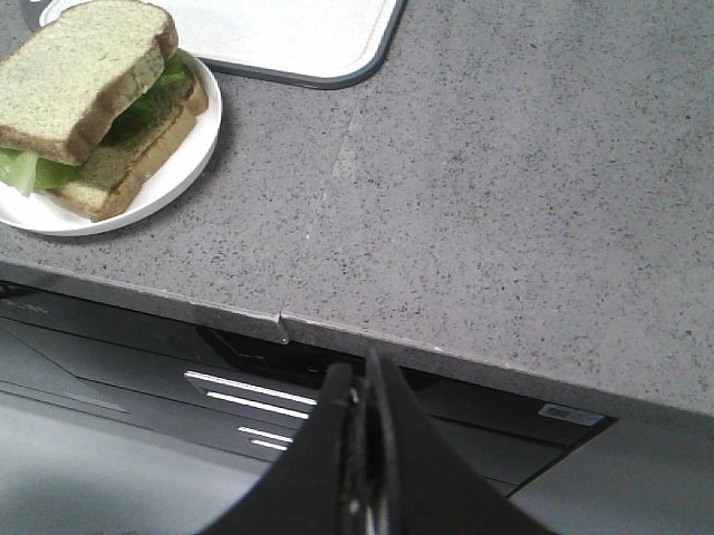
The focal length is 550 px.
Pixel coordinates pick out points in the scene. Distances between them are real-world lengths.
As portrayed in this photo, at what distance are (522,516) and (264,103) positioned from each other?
399mm

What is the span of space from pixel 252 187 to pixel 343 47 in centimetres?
14.8

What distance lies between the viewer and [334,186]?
37.9 cm

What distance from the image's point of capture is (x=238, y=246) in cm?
35.8

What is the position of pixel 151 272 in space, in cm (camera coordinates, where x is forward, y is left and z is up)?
(35.1, 12.9, -1.1)

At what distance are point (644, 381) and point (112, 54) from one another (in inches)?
14.72

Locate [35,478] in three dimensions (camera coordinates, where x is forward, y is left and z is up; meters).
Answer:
(1.080, 0.621, -0.437)

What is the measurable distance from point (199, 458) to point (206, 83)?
0.866 metres

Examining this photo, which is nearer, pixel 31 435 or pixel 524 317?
pixel 524 317

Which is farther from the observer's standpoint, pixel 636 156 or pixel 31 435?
pixel 31 435

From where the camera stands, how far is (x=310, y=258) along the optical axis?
0.351 m

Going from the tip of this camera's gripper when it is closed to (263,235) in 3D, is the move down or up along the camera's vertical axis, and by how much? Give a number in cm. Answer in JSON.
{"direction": "up", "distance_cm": 4.4}

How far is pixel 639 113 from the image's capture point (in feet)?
1.309

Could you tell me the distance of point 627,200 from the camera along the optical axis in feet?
1.183

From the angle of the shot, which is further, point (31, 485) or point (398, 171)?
point (31, 485)

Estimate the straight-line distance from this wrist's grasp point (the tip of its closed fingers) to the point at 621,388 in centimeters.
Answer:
23.3

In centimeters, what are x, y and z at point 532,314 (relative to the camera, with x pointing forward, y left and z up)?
(32.2, -10.5, -3.5)

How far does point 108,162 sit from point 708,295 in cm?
38.4

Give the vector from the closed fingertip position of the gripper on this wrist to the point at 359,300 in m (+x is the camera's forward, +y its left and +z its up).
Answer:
(0.217, -0.001, 0.004)

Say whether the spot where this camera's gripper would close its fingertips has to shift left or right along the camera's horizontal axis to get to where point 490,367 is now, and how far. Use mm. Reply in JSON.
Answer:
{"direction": "right", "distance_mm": 74}

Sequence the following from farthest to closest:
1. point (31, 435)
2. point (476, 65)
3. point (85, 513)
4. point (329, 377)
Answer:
point (31, 435) → point (85, 513) → point (476, 65) → point (329, 377)

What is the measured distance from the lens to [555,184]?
1.213ft

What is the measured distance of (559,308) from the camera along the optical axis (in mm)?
324

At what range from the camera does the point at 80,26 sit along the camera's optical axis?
1.267ft

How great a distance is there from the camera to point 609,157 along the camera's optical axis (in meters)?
0.379

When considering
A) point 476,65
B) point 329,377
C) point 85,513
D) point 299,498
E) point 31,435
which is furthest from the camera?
point 31,435

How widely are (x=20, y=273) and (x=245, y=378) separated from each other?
9.61 inches
